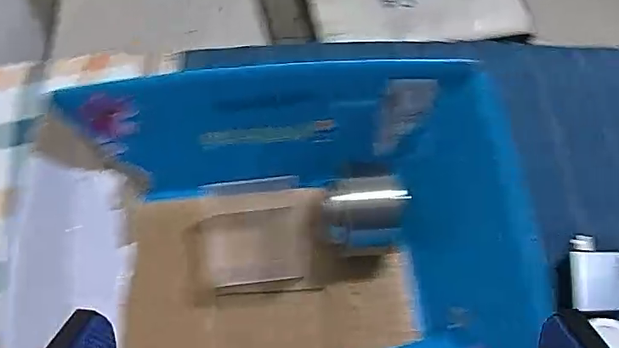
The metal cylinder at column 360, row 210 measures 2.2 inches across.
